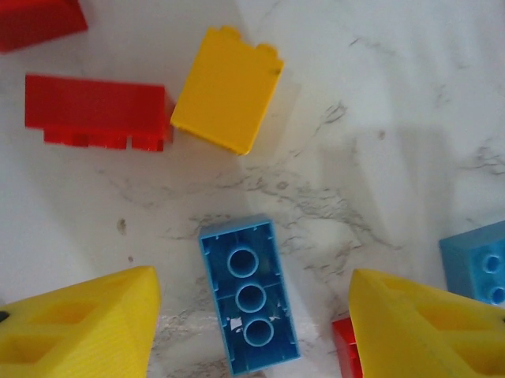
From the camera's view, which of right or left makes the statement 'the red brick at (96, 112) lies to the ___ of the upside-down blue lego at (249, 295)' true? left
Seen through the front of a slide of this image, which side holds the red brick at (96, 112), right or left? left
